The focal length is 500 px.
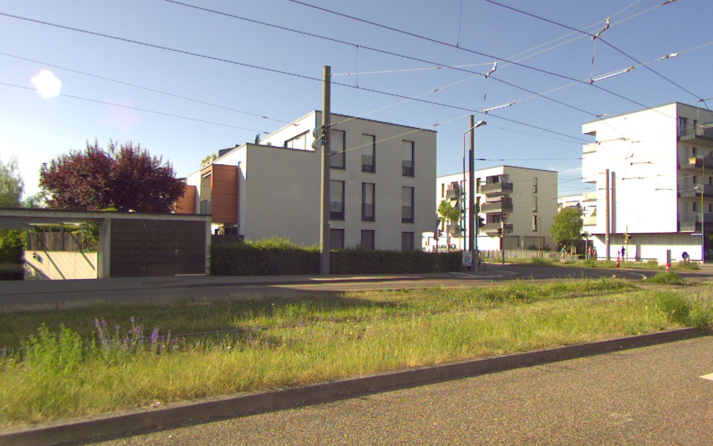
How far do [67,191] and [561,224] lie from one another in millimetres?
61290

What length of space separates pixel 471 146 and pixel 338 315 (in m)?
26.5

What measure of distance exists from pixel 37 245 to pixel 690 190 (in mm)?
58838

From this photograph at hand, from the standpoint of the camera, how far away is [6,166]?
5029 centimetres

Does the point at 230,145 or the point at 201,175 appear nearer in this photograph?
the point at 201,175

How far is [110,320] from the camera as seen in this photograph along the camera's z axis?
864 cm

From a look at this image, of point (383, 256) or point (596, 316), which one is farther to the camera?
point (383, 256)

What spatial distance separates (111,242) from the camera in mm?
19745

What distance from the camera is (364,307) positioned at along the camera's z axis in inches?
428

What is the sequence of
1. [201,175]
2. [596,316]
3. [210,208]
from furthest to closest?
[201,175], [210,208], [596,316]

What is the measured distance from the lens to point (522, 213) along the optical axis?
78530 millimetres

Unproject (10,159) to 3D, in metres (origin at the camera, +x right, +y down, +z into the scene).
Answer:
(-36.46, -6.42, 51.09)

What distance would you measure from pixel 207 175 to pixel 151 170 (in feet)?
12.0

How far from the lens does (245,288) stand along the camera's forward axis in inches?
598

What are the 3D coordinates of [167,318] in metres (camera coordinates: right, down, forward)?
(-3.48, 1.67, 8.97)

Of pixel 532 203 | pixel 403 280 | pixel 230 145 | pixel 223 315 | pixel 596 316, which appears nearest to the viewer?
pixel 596 316

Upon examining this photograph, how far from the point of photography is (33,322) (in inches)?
326

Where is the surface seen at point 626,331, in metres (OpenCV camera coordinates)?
(3.94, 1.53, 7.47)

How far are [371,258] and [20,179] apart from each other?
41.8 metres

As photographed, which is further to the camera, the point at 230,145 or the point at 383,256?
the point at 230,145

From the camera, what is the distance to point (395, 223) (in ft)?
106

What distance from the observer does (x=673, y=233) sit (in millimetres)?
55915

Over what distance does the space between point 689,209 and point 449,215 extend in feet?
89.8
